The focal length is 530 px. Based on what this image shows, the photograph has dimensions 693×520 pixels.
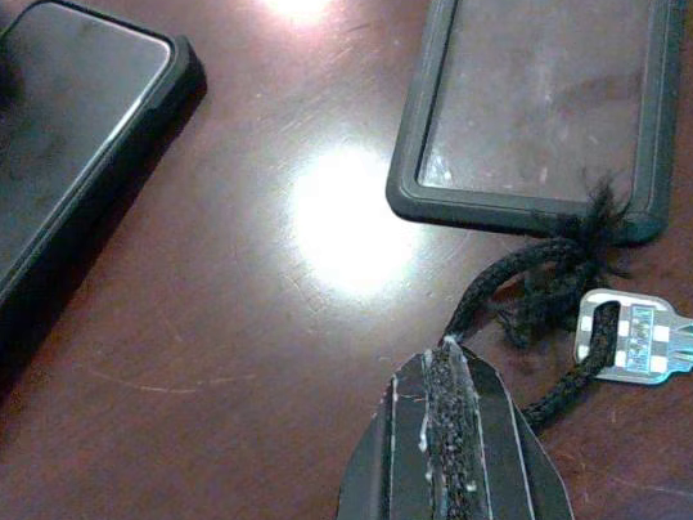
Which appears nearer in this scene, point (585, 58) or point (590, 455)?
point (590, 455)

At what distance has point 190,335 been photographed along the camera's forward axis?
136 millimetres

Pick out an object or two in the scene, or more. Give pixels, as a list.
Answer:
- frayed black cord [514,292]

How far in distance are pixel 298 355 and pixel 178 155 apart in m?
0.077

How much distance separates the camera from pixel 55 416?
0.136 meters

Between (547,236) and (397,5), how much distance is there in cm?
9.2

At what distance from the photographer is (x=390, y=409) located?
0.269 ft

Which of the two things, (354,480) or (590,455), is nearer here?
(354,480)

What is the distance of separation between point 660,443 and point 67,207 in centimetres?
15.3

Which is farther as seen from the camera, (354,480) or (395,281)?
(395,281)

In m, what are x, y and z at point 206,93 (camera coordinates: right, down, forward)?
(-0.045, -0.053, 0.172)

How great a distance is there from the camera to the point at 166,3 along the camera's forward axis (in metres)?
0.194

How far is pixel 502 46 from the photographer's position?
14.2 cm

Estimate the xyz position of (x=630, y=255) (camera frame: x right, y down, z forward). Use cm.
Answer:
(6.4, -0.1, 11.5)

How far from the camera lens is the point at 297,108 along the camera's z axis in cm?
16.0

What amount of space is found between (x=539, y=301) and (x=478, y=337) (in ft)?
0.051

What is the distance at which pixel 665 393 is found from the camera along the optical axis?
0.104m

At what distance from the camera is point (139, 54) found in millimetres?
166
